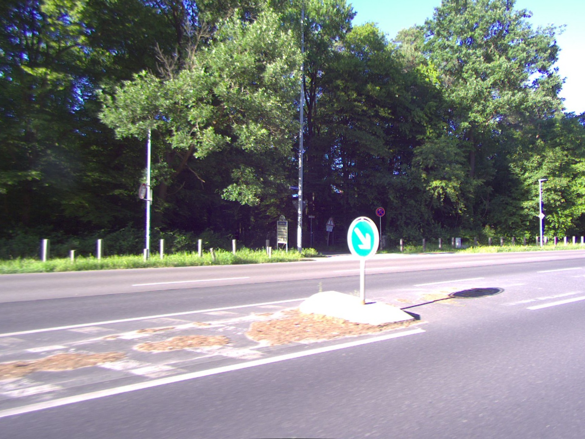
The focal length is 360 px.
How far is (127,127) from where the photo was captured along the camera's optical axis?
14659 mm

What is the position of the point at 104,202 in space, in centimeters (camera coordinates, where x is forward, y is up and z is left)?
(1800, 79, 936)

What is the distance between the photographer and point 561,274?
10.7 metres

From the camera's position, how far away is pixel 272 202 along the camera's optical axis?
35.3 m

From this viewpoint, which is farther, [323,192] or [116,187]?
[323,192]

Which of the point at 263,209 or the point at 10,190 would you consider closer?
the point at 10,190

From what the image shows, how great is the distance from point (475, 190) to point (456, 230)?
687 centimetres

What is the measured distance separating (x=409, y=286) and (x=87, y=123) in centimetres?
1607

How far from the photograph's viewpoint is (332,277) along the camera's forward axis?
31.5ft

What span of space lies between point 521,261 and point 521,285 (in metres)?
6.85

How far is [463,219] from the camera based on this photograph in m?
33.3

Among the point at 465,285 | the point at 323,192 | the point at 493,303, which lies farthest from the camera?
the point at 323,192

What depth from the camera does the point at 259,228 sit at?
4291 centimetres

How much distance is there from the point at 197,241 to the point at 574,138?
35480 mm

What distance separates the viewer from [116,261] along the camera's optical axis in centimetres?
1142

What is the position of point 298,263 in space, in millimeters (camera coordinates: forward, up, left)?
(12634, -1498, -232)

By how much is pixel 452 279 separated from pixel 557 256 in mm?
10925

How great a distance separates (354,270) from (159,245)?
35.0 feet

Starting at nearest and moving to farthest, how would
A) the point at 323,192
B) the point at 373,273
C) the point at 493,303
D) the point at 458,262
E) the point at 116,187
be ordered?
1. the point at 493,303
2. the point at 373,273
3. the point at 458,262
4. the point at 116,187
5. the point at 323,192

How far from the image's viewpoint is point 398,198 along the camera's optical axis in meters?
26.8

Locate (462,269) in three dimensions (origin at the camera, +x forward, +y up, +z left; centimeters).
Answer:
(1171, -158, -556)

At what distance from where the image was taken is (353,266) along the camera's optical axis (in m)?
12.0

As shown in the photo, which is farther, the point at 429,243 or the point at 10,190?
the point at 429,243
